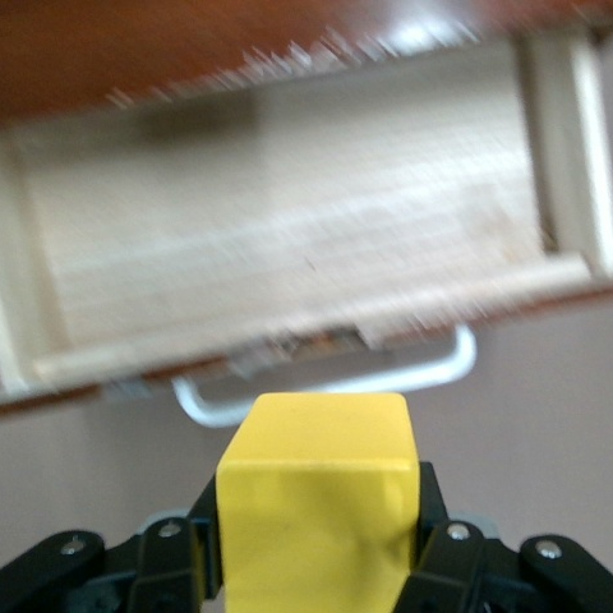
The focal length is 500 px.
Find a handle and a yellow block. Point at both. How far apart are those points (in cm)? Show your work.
Handle: at (446, 369), depth ≈ 27.9 cm
Yellow block: at (318, 473), depth ≈ 12.1 cm
Offset across the image ≈ 5.8 cm
Depth offset = 27.9 − 12.1 = 15.8 cm
Distance = √(offset across the image² + depth offset²) = √(5.8² + 15.8²) = 16.8 cm
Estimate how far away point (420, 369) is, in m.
0.278
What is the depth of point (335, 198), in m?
0.297
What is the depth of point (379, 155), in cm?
29.6
